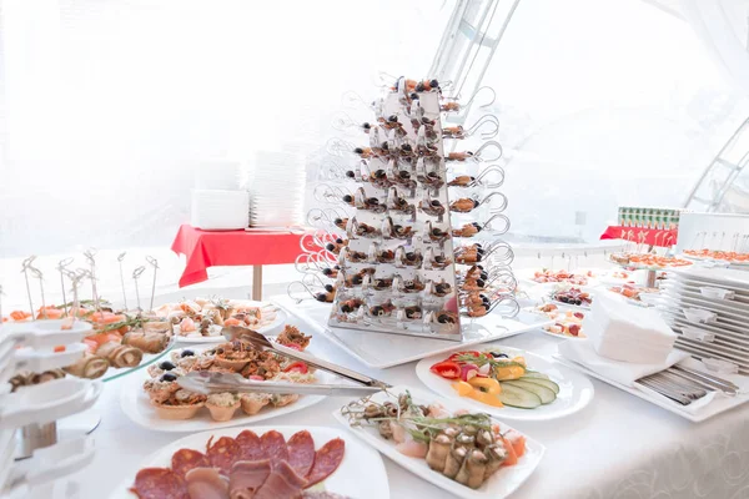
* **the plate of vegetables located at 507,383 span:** 30.8 centimetres
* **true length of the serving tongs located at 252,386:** 27.7 centimetres
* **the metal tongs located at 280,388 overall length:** 29.6 centimetres
